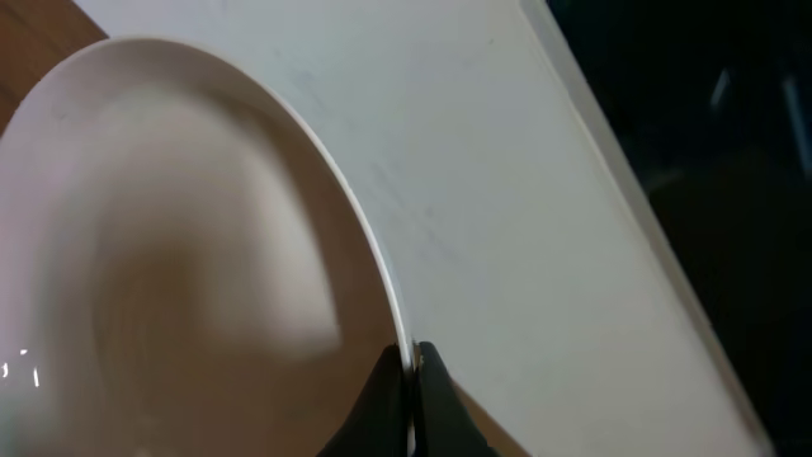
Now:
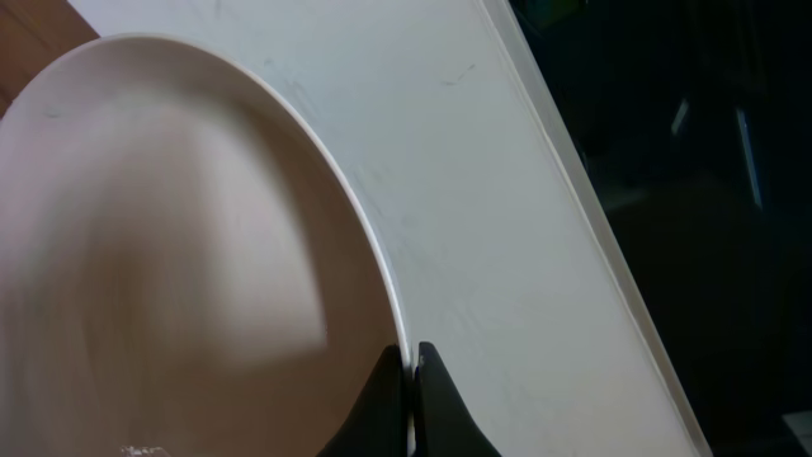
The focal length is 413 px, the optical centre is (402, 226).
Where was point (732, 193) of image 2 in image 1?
[787, 169]
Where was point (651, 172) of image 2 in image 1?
[693, 149]
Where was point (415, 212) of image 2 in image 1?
[437, 203]
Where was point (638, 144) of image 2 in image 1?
[679, 119]
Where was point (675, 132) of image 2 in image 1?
[715, 105]
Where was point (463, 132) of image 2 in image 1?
[486, 116]
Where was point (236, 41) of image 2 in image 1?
[244, 31]
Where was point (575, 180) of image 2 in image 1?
[609, 162]
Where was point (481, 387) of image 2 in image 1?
[512, 382]
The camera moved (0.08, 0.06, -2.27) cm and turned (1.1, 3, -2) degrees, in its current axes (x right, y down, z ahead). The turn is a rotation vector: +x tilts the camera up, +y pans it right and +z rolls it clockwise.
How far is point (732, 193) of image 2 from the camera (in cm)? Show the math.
Match in image 1: (787, 169)
Lens distortion: small
Corrected for the turn = (787, 169) rotated by (-1.1, -3, 2) degrees = (749, 192)
Shift in x = 749 − 732 = 17 px
Pixels from centre = 749 − 402 = 347 px
Depth = (focal length × move right − pixels from centre × move ahead) ÷ shift = (413 × 0.08 − 347 × (-2.27)) ÷ 17 = (33.04 − (-787.69)) ÷ 17 = 820.73 ÷ 17 = 48.3 cm
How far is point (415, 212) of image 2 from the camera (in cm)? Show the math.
Match in image 1: (437, 203)
Lens distortion: small
Corrected for the turn = (437, 203) rotated by (-1.1, -3, 2) degrees = (416, 212)
Shift in x = 416 − 415 = 1 px, too small to triangulate
Depth by eye ≈ 51.1 cm
